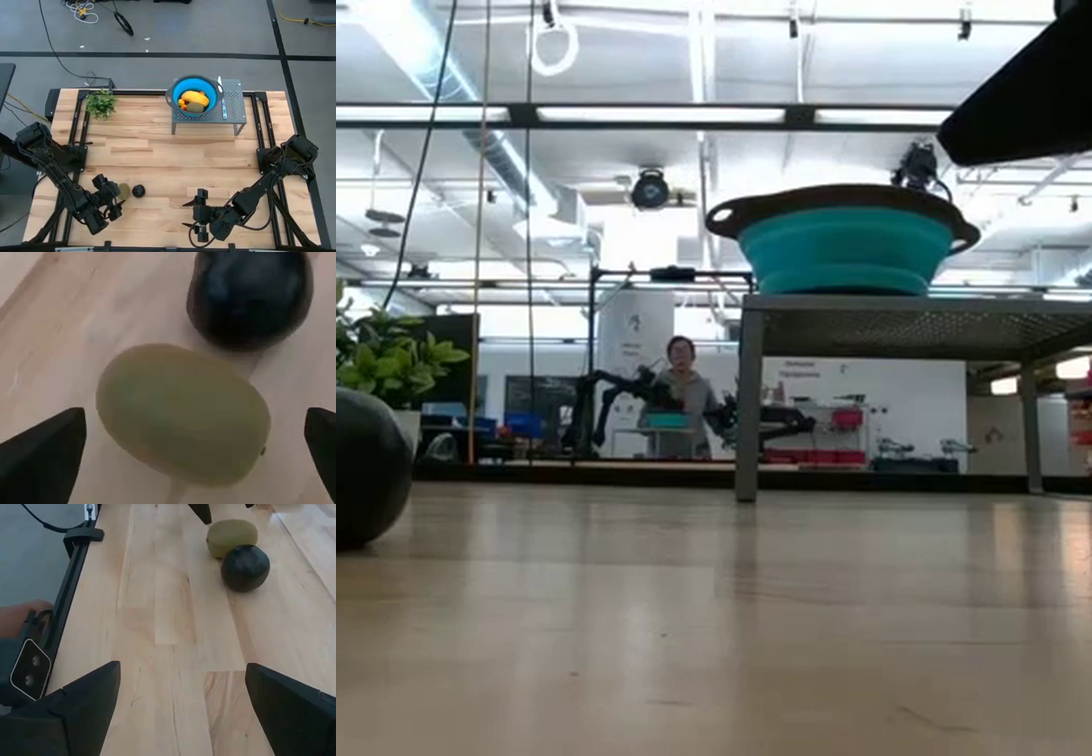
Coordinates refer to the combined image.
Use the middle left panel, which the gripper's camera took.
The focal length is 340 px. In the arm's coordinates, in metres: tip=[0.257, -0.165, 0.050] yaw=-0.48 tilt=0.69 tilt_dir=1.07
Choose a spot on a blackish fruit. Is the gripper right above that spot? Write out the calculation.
Blackish fruit: at (250, 285)
Spot straight below the gripper: (195, 431)
Gap right in the image ≈ 0.023 m
Gap up in the image ≈ 0.058 m
Image right, in the arm's axes = (cos(yaw), sin(yaw)) = (cos(-0.48), sin(-0.48)) = (0.887, -0.462)
Image up, in the arm's axes = (-sin(yaw), cos(yaw)) = (0.462, 0.887)
Move = gap right × image right + gap up × image up = 0.023 × (0.887, -0.462) + 0.058 × (0.462, 0.887) = (0.047, 0.041) m
Goal = tip + move = (0.257, -0.165) + (0.047, 0.041) = (0.304, -0.124) m
Length of the move = √(0.047² + 0.041²) = 0.062 m
Lined up (within 0.02 m)? 0.062 ≥ 0.02, so no
